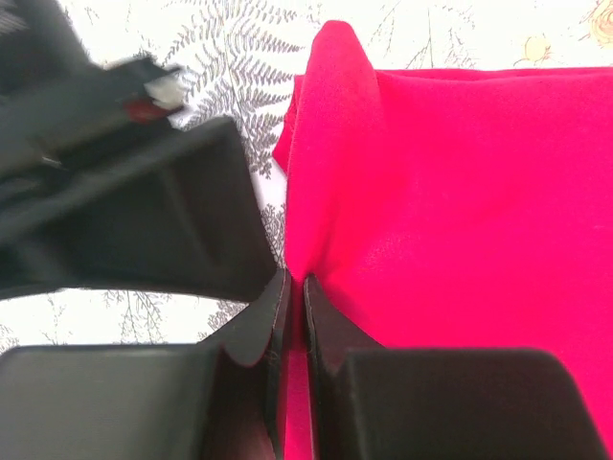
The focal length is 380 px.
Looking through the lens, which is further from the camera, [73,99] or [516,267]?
[516,267]

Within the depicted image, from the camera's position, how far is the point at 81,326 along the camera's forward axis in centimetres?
26.0

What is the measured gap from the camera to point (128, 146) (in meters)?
0.116

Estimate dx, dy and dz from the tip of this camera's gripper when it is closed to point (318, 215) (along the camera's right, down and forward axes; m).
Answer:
(0.009, -0.025, 0.000)

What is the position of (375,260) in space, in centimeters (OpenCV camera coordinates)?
(3.3, 1.1, 16.0)

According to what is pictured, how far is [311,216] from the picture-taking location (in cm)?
14.8

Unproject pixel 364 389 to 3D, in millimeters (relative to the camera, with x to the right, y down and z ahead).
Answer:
(7, 16, 39)

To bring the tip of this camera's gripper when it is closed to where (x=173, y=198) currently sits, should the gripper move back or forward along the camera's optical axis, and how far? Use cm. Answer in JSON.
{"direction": "back", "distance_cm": 2.6}

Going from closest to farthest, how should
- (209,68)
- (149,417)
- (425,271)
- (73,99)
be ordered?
1. (149,417)
2. (73,99)
3. (425,271)
4. (209,68)

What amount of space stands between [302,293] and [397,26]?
170 millimetres

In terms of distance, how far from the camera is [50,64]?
10.4 cm

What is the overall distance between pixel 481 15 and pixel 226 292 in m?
0.201

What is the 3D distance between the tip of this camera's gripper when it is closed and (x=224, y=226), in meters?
0.035

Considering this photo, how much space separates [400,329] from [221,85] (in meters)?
0.184

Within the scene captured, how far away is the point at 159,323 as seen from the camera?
0.803ft

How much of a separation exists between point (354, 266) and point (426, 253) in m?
0.031

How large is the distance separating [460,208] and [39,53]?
0.161 m

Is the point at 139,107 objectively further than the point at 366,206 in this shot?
No

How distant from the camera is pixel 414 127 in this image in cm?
16.9

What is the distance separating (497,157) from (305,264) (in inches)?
3.92

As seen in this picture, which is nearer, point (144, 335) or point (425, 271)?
point (425, 271)

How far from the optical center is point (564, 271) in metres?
0.161

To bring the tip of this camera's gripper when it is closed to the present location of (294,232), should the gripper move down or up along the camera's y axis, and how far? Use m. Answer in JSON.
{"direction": "up", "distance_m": 0.018}

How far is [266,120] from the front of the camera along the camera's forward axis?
23.3 centimetres

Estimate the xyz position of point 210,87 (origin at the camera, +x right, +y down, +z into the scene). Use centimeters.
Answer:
(-5.8, -9.5, 24.4)

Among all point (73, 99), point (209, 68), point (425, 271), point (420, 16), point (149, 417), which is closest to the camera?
point (149, 417)

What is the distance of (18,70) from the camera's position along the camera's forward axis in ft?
0.326
